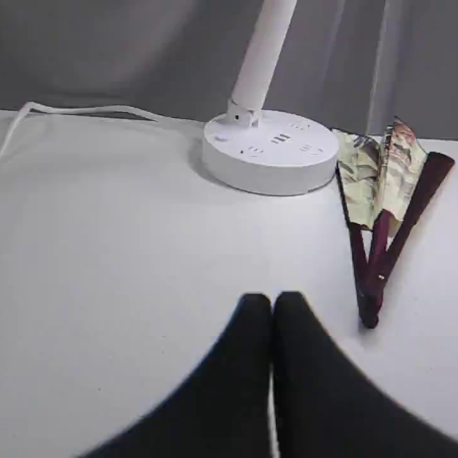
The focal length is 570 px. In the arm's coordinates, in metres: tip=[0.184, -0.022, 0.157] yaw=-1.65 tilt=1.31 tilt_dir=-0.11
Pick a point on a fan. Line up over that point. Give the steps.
Fan: at (384, 210)
Where the gripper would land: below the image
Error right in the image ≈ 0.135 m
Error up in the image ≈ 0.341 m
Image right, in the arm's axes = (cos(yaw), sin(yaw)) = (cos(-1.65), sin(-1.65)) = (-0.079, -0.997)
Image up, in the arm's axes = (-sin(yaw), cos(yaw)) = (0.997, -0.079)
Move = error right * image right + error up * image up = 0.135 * (-0.079, -0.997) + 0.341 * (0.997, -0.079) = (0.329, -0.162) m
Target = tip + move = (0.184, -0.022) + (0.329, -0.162) = (0.513, -0.184) m
Distance to move = sqrt(0.329^2 + (-0.162)^2) = 0.367 m
Lined up before the move (within 0.02 m)? 0.367 >= 0.02, so no
